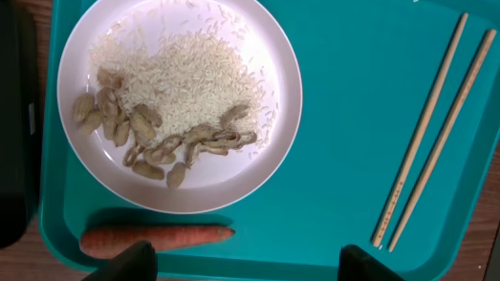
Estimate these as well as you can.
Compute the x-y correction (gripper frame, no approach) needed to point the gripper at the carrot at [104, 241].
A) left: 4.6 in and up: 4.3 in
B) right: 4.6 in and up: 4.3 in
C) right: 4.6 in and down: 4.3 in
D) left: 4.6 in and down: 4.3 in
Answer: D
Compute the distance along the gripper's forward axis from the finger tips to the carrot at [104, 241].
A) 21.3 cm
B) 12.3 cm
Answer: B
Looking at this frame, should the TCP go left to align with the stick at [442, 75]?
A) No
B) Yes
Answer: A
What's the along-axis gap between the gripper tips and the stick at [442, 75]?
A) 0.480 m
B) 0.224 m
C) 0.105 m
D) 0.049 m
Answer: B
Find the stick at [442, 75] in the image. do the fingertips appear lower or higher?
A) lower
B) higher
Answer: A
